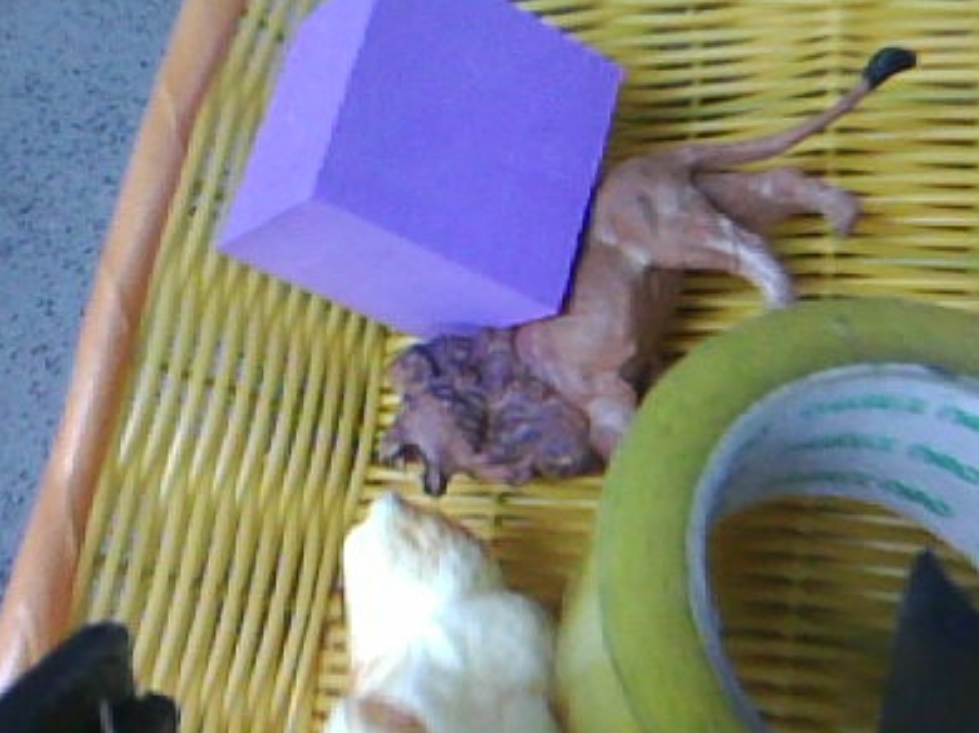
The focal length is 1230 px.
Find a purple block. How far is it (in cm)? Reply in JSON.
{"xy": [427, 154], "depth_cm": 24.5}
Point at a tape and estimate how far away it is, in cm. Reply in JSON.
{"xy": [930, 412], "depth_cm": 21.9}
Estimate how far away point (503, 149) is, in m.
0.255
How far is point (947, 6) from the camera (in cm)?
30.6
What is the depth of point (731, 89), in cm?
31.0
